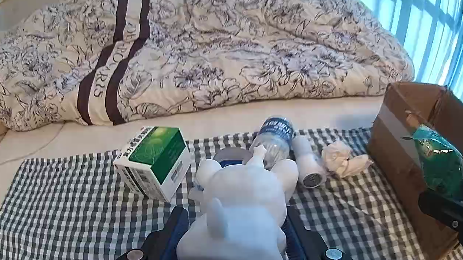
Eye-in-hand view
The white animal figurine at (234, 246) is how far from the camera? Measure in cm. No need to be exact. ~7 cm
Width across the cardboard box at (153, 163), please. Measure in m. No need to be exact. ~0.10 m
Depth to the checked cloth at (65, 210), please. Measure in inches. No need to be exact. ~12 in
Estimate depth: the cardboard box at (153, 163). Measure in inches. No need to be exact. ~11 in
